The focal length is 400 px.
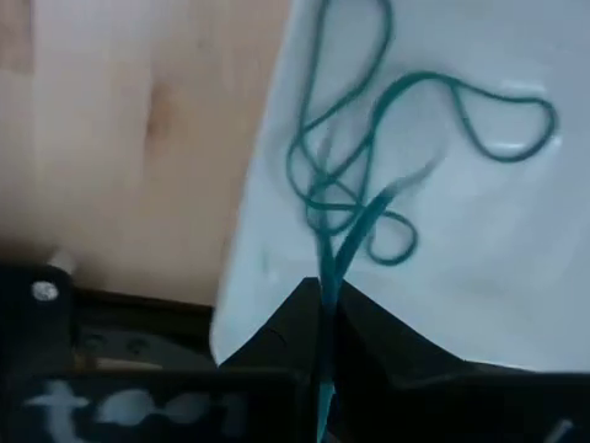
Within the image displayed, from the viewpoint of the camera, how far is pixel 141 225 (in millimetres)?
186

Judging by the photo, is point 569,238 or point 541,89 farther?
point 569,238

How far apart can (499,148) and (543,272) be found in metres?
0.085

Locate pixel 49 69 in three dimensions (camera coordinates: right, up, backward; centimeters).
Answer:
(-9.5, 5.9, -15.3)

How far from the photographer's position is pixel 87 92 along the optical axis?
0.158 m

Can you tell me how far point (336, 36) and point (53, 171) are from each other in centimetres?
13.2

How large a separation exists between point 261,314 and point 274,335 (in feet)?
0.478

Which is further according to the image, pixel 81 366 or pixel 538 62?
pixel 81 366

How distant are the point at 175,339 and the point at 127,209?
0.066 m

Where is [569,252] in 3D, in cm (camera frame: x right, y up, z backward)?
(15.1, -1.7, -21.8)

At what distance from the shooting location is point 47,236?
18.3cm

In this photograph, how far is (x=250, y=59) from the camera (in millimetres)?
159

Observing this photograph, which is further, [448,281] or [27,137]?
[448,281]

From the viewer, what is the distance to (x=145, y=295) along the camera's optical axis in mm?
203

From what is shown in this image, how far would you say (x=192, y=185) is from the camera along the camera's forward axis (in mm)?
180

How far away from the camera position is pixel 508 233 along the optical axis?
8.17 inches

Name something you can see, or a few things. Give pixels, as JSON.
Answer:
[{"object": "blue-green rubber band", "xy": [369, 143]}]

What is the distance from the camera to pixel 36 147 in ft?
0.540
